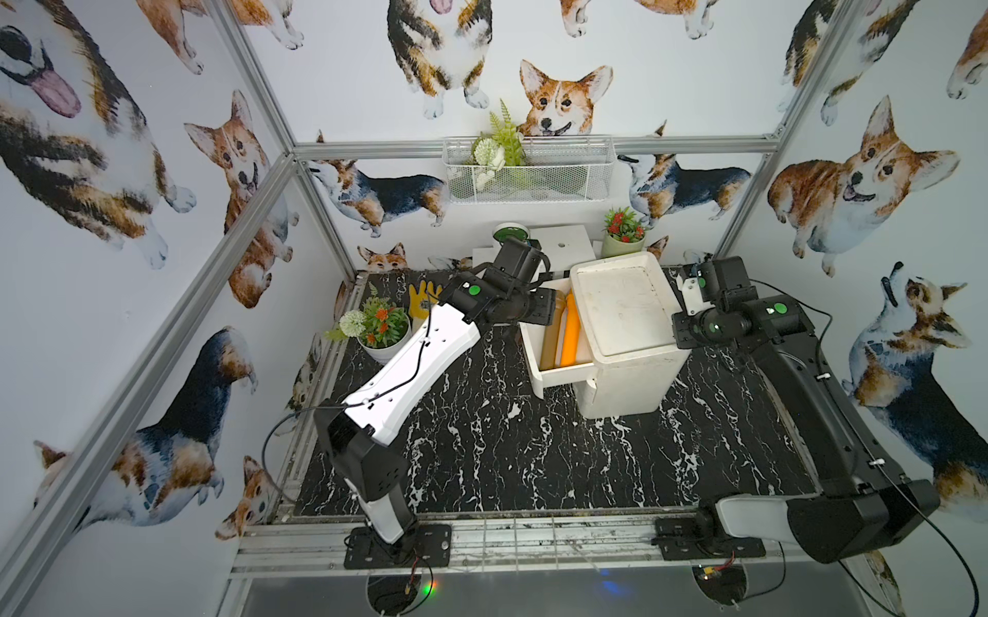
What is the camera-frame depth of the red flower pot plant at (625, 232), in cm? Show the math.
Edges: (603, 232), (647, 232)
True size ≈ 10.7 cm
Apparent size = 647 - 603 = 44 px
Focal length ≈ 380 px
Depth = focal length × true size / apparent size = 380 × 10.7 / 44 = 92.4 cm
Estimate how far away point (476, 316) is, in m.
0.49
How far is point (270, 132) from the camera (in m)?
0.88
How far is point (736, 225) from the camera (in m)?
1.13
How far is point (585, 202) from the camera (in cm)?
92.9
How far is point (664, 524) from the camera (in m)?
0.77
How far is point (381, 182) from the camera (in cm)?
102.7
